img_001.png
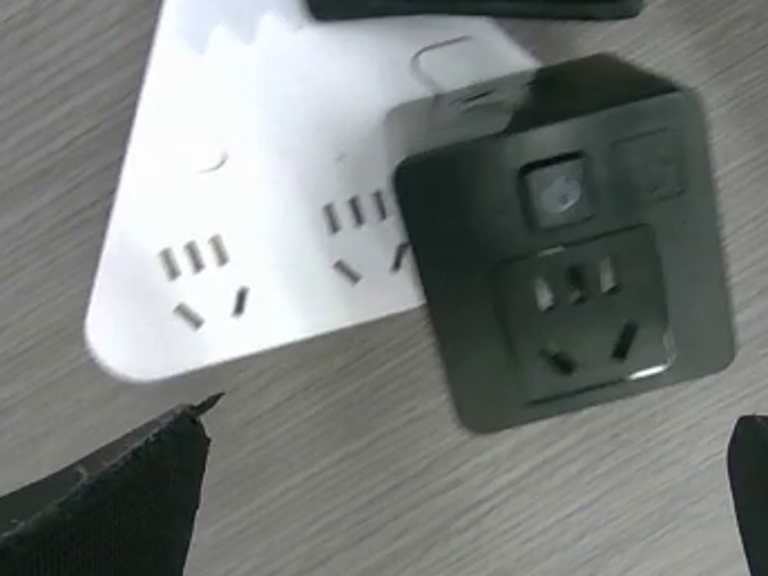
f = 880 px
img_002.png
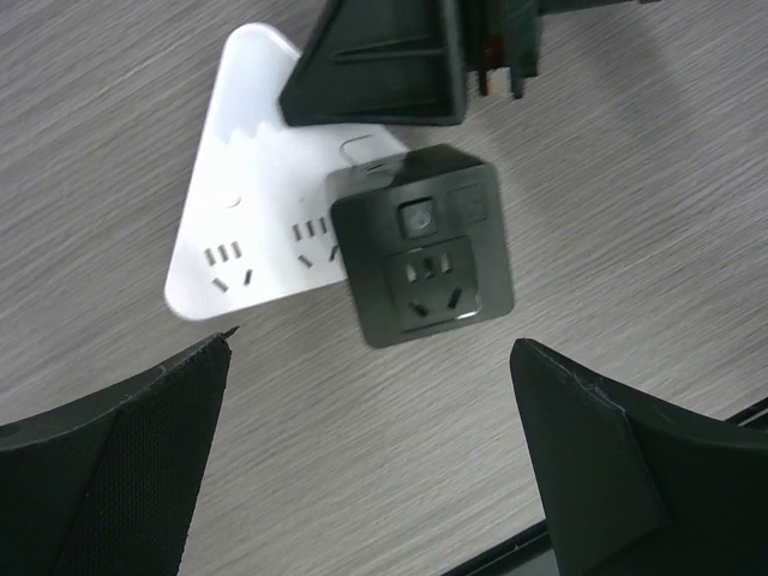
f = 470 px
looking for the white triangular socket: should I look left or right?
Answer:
Left.
